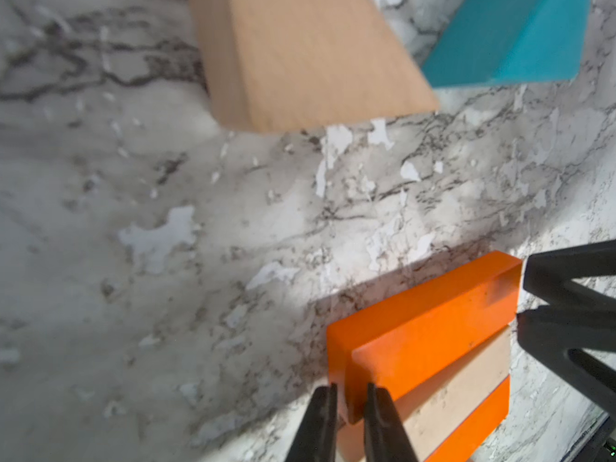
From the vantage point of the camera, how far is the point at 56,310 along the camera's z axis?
0.068 m

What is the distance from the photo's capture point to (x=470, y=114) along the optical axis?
105mm

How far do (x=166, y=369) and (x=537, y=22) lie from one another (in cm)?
11.9

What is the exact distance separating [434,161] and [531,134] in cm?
6.2

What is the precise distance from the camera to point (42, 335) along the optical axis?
0.068m

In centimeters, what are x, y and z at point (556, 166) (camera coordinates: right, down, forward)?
(12.7, -3.1, 14.2)

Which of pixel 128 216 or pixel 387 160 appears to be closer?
pixel 128 216

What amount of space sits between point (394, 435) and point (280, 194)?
0.199 feet

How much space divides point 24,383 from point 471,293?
120 mm

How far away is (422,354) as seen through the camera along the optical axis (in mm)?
102

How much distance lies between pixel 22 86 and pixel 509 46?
0.317 ft

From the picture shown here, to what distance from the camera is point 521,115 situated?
0.119 metres

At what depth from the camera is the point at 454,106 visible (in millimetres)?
101

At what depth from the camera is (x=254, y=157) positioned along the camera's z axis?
0.252 ft

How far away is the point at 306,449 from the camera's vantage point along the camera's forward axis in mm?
70

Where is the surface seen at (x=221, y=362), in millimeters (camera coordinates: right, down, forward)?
(-22, 33, 87)

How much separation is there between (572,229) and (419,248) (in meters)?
0.133

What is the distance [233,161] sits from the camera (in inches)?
2.94

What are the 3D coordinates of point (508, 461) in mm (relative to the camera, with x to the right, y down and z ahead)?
(147, 157, 212)

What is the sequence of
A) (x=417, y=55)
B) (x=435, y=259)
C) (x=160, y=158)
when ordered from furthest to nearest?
(x=435, y=259)
(x=417, y=55)
(x=160, y=158)

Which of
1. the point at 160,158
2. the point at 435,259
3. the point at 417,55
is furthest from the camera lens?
the point at 435,259

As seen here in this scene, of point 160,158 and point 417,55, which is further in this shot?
point 417,55
